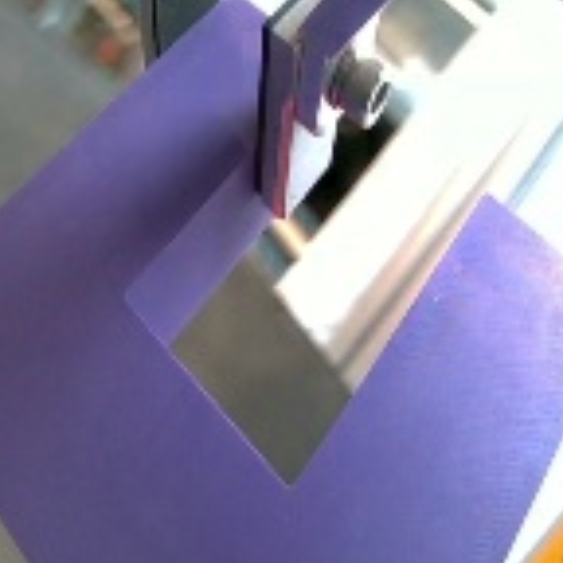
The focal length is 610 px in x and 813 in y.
What depth does the camera see point (353, 326) at?
Options: 338.2 cm | 107.2 cm | 190.4 cm | 60.4 cm
-> 60.4 cm
Which has the lower depth value, point (338, 396) or point (267, 557)?
Options: point (267, 557) | point (338, 396)
-> point (267, 557)
Which is the closer of the two, point (193, 189) or point (33, 158)?
Options: point (193, 189) | point (33, 158)
-> point (193, 189)
How far is point (17, 181) from where the picture was taken?
Options: 42.6 cm | 70.6 cm
-> 42.6 cm
Distance of point (21, 232) from the lens?
Options: 22.3 cm | 5.6 cm | 44.3 cm | 11.2 cm
-> 11.2 cm
How far is point (338, 396) located from point (353, 326)?
Options: 8.0 cm | 5.4 cm | 3.7 cm | 11.9 cm
-> 8.0 cm
